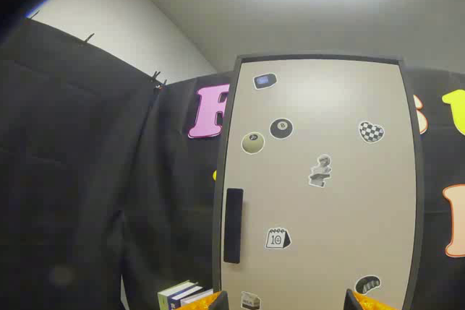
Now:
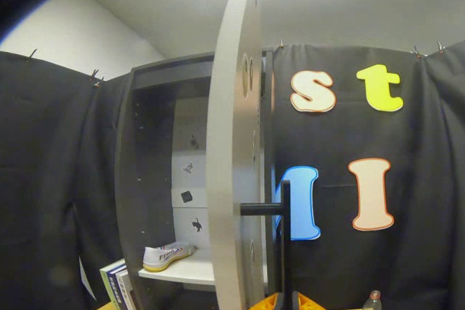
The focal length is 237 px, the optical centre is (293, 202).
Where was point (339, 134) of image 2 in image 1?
[432, 159]
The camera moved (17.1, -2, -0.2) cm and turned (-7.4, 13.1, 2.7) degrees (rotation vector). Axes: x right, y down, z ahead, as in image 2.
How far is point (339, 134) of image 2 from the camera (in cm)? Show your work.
In image 1: (432, 159)
Lens distortion: too large to triangulate
Estimated depth: about 88.3 cm
